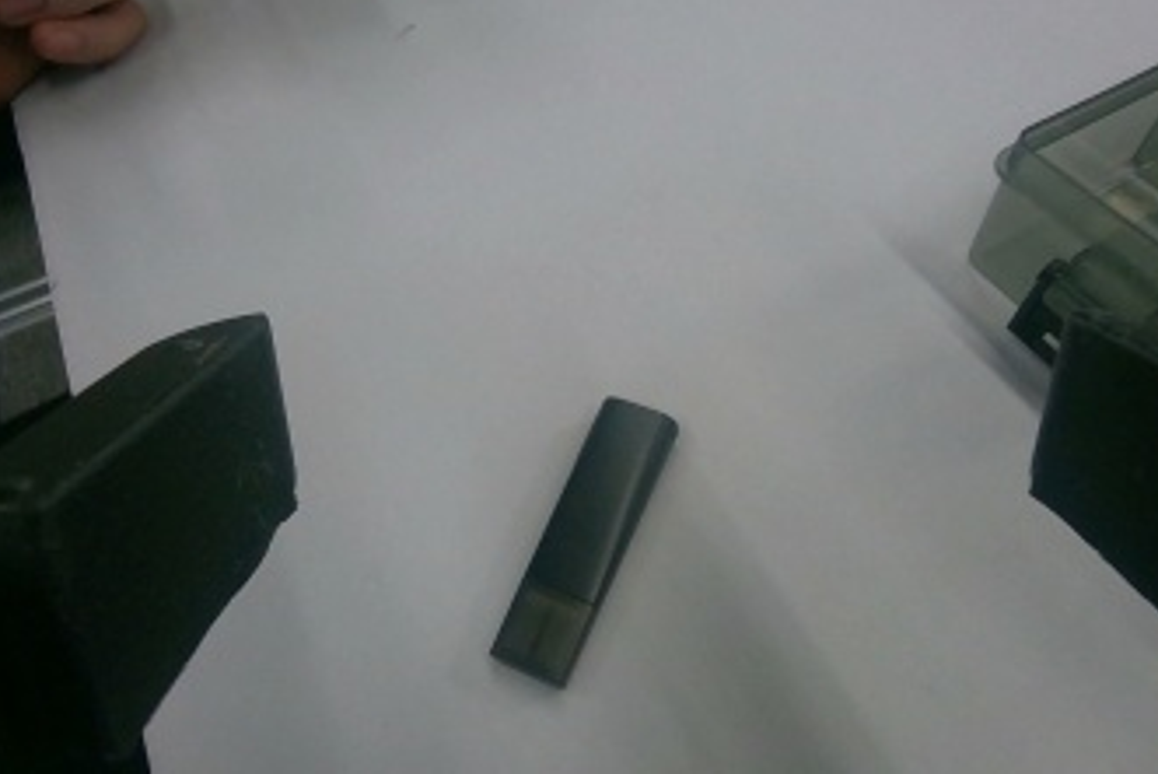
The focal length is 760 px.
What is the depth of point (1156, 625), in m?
0.147
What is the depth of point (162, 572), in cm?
6.5
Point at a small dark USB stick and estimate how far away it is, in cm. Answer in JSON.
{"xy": [589, 541], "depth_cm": 15.8}
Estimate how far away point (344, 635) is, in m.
0.156
